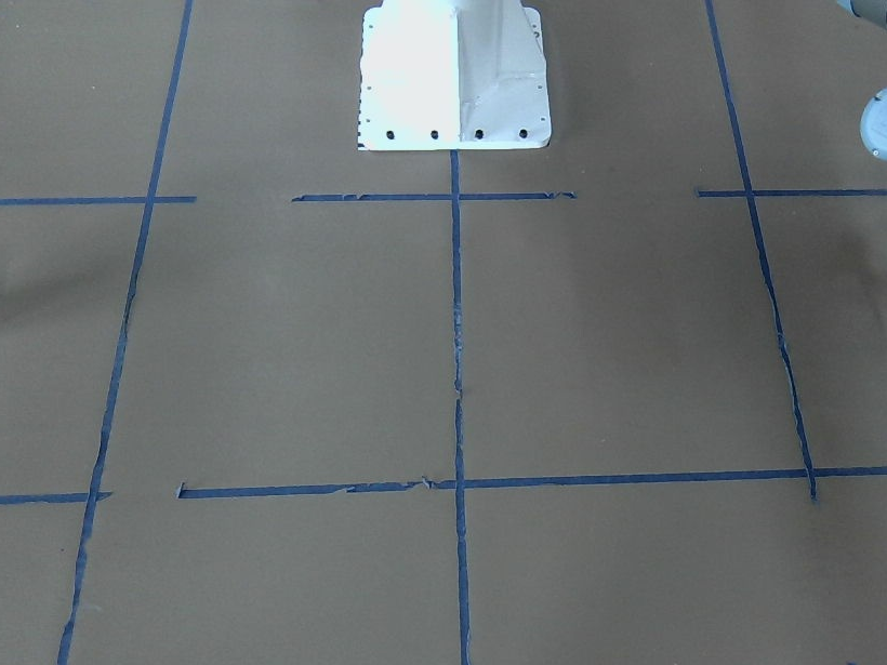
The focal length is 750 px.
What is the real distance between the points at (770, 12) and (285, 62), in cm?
75.1
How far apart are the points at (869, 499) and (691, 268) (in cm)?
35.2
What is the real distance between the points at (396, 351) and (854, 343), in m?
0.566
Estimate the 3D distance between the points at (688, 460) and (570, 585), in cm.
20.0
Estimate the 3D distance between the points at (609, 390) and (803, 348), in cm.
25.3
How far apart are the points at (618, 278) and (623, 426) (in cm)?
20.5
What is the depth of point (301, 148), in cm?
101.8
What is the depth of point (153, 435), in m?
0.843
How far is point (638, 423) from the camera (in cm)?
87.9
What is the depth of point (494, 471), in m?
0.841
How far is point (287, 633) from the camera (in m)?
0.761
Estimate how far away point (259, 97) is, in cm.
105.3
